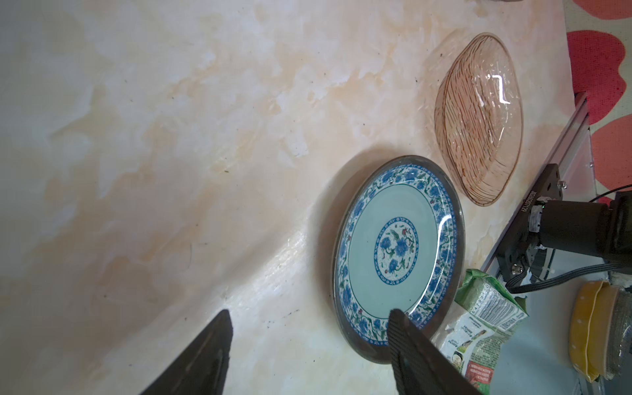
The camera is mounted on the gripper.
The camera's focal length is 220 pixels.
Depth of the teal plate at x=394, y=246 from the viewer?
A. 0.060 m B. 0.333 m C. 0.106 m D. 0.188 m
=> D.
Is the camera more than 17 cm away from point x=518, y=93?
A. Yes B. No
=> A.
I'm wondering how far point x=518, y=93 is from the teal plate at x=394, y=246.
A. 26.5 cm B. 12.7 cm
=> A.
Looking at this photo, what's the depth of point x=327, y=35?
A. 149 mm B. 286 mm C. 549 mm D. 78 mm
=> A.
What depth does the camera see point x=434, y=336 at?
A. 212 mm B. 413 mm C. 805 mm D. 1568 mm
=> A.
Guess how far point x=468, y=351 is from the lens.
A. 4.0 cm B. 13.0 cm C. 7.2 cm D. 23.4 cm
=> D.
